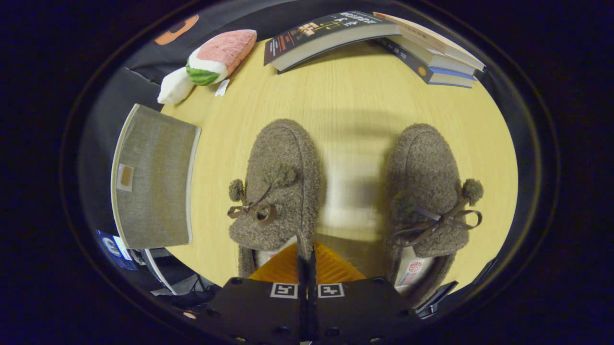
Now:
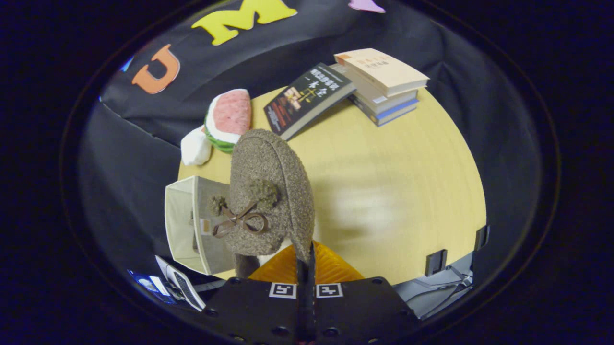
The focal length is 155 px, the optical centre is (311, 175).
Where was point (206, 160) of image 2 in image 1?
[183, 98]
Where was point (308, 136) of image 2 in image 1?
[318, 70]
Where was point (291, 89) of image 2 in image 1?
[309, 23]
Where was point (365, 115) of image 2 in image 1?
[408, 67]
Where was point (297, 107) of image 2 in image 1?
[310, 33]
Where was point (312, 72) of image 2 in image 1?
[342, 13]
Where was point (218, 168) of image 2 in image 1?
[193, 107]
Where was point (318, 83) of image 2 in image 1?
[347, 18]
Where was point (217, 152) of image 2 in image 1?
[197, 89]
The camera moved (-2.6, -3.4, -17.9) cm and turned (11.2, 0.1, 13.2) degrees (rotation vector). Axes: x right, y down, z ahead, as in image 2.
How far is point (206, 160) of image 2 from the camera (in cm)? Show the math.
Same point in image 1: (183, 98)
Lens distortion: too large to triangulate
Depth ≈ 50.9 cm
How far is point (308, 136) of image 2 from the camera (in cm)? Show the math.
Same point in image 1: (318, 70)
Lens distortion: too large to triangulate
Depth ≈ 42.8 cm
